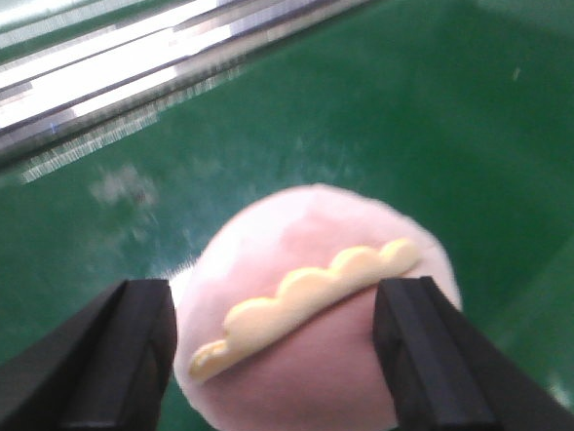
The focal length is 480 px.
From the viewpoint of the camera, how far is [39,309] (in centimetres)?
20.3

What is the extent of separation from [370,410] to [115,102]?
0.760 feet

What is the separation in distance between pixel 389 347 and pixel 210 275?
0.058 metres

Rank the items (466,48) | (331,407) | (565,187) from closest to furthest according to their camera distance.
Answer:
1. (331,407)
2. (565,187)
3. (466,48)

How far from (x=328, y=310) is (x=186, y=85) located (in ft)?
0.693

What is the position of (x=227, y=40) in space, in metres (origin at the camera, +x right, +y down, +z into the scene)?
(-0.040, -0.117, 0.316)

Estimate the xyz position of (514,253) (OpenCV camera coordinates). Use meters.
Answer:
(0.100, 0.016, 0.218)

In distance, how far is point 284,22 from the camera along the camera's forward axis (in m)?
0.329

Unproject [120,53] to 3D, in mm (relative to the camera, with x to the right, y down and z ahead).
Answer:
(-110, -107, 309)

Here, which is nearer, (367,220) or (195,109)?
(367,220)

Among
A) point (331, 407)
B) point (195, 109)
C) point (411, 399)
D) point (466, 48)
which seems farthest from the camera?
point (466, 48)

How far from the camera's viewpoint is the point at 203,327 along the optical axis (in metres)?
0.132

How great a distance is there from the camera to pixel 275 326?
0.398 ft

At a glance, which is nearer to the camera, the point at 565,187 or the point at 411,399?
the point at 411,399

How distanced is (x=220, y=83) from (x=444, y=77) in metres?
0.133

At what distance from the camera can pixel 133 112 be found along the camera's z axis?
0.905 feet

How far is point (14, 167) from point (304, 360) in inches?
8.20

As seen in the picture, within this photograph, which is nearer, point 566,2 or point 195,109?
point 195,109

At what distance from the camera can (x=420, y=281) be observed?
0.367ft

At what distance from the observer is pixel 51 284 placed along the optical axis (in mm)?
210

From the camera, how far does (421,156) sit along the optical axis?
9.85 inches

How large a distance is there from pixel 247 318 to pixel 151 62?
0.233 m

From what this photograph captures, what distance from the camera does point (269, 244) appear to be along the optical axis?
137 mm
